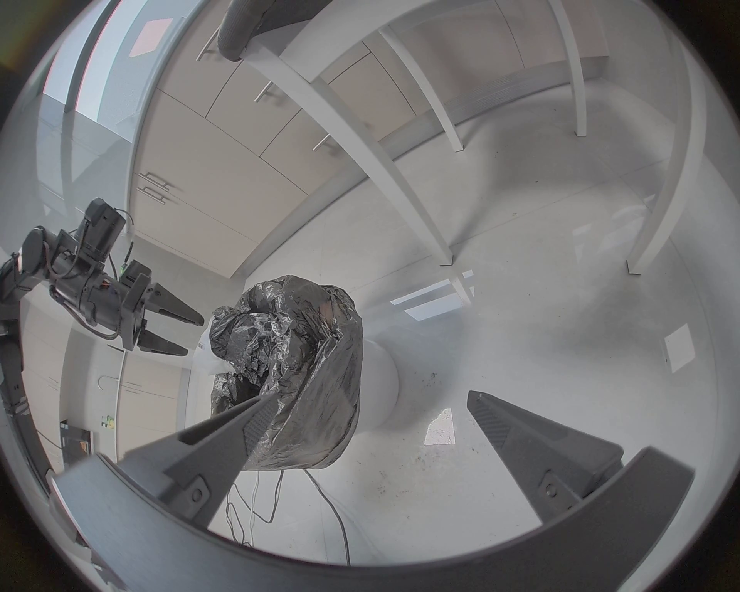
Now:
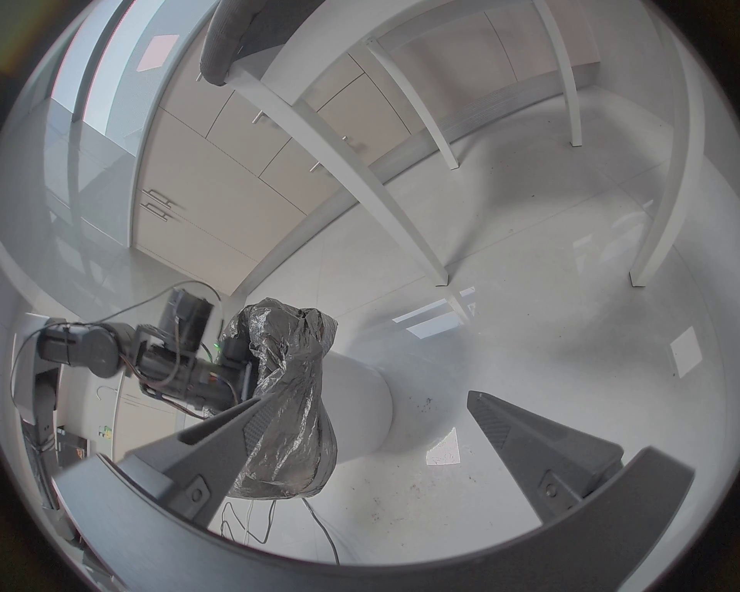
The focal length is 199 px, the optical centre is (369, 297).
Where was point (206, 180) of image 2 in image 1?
[205, 161]
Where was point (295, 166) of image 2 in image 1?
[297, 145]
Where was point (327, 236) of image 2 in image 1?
[328, 216]
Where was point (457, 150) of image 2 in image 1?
[462, 132]
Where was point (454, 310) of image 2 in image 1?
[456, 291]
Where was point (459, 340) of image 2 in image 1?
[463, 317]
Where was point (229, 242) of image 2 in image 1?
[228, 223]
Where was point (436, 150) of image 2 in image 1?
[441, 132]
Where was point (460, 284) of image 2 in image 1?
[463, 265]
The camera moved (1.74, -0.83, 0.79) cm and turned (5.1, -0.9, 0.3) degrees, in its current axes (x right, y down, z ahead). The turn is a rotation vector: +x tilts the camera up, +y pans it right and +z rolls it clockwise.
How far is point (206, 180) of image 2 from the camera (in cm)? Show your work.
In image 1: (205, 161)
Lens distortion: too large to triangulate
Depth ~ 50.8 cm
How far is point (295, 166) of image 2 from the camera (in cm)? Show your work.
In image 1: (297, 145)
Lens distortion: too large to triangulate
Depth ~ 53.8 cm
